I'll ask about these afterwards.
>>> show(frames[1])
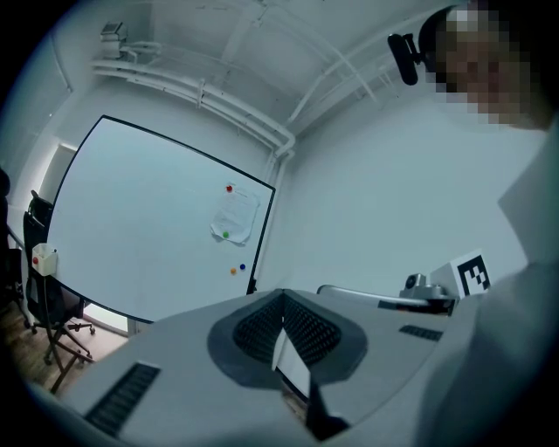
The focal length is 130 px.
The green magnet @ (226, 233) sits 2.1ft from the camera.
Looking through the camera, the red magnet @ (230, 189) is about 2.2ft away.
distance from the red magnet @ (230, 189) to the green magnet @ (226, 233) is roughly 0.8ft
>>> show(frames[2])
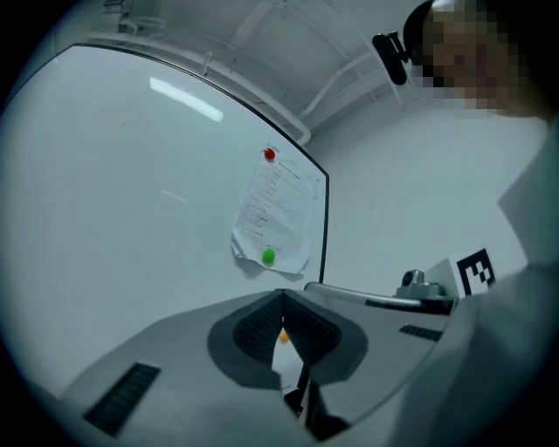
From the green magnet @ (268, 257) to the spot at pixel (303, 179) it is 0.8ft.
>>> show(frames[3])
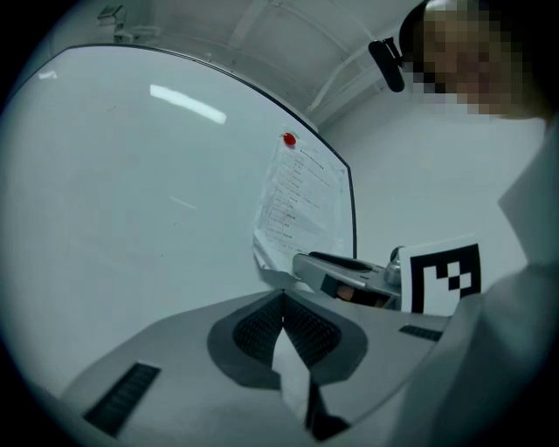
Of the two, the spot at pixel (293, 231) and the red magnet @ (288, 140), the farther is the red magnet @ (288, 140).
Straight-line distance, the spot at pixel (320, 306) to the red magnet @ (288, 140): 0.9ft.
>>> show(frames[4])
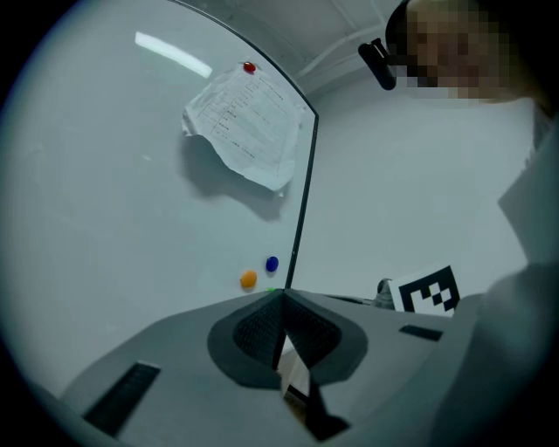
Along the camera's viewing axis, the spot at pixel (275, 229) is 0.8ft out.
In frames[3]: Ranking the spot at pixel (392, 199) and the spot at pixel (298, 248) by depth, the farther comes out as the spot at pixel (392, 199).
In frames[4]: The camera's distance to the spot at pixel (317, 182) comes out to 3.6ft.
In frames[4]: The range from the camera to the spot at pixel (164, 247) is 0.4ft.
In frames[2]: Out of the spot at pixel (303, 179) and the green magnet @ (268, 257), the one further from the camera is the spot at pixel (303, 179).
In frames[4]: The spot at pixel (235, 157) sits 0.6ft from the camera.
